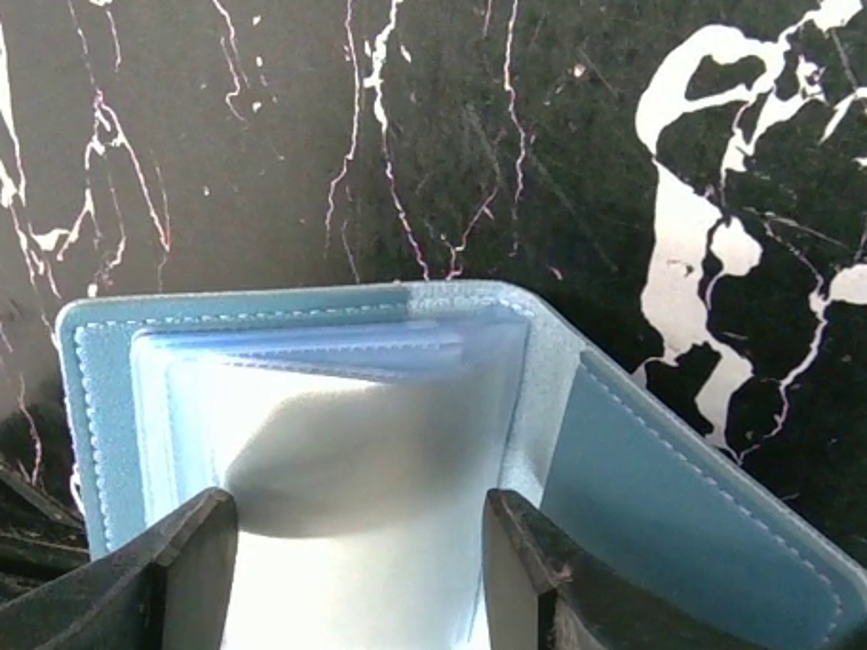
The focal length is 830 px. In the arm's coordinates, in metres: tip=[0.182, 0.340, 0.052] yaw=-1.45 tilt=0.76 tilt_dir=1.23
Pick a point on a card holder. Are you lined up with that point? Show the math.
Card holder: pixel (358, 403)
Going straight down, the gripper lands at: (353, 505)
Error right in the picture ≈ 0.004 m
Error up in the picture ≈ 0.023 m
Picture right, in the arm's axes = (cos(yaw), sin(yaw)) = (cos(-1.45), sin(-1.45)) = (0.121, -0.993)
Picture up, in the arm's axes = (-sin(yaw), cos(yaw)) = (0.993, 0.121)
Move = error right × picture right + error up × picture up = 0.004 × (0.121, -0.993) + 0.023 × (0.993, 0.121) = (0.023, -0.001) m
New position = tip + move = (0.182, 0.340) + (0.023, -0.001) = (0.205, 0.339) m
Distance to move = √(0.023² + (-0.001)²) = 0.023 m
Lined up (within 0.02 m)? 0.023 ≥ 0.02, so no
